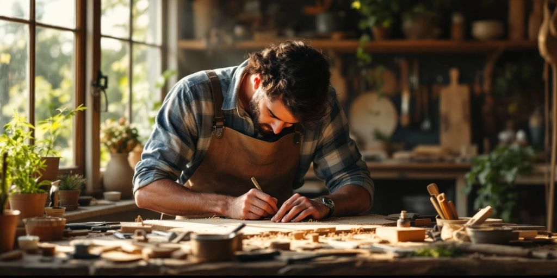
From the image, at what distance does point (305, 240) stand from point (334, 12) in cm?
445

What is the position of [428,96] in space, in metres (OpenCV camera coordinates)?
(1.46, -0.41, 6.74)

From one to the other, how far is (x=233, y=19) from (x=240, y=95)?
3.51 metres

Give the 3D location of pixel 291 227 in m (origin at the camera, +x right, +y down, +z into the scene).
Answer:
(0.05, 0.33, 2.59)

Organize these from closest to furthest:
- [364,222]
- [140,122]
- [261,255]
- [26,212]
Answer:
1. [261,255]
2. [26,212]
3. [364,222]
4. [140,122]

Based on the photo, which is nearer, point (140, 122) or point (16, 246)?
point (16, 246)

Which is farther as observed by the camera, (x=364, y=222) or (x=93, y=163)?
(x=93, y=163)

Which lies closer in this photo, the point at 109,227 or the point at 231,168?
the point at 109,227

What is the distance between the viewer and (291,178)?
3.51 m

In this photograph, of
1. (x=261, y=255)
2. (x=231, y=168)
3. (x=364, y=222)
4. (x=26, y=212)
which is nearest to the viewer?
(x=261, y=255)

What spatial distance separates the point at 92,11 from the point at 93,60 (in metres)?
0.33

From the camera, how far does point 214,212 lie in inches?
116

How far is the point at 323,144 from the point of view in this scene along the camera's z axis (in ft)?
11.4

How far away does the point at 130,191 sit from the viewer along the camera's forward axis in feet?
15.8

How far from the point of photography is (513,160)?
570cm

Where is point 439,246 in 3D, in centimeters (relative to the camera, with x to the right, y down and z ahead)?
(49, 33, 211)

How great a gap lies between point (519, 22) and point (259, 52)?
3994mm

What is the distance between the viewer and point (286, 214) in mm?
2785

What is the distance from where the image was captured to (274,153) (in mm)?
3307

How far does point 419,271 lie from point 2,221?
1.23 metres

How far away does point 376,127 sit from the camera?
676 centimetres

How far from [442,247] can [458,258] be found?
0.10 metres

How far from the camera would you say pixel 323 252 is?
206 centimetres
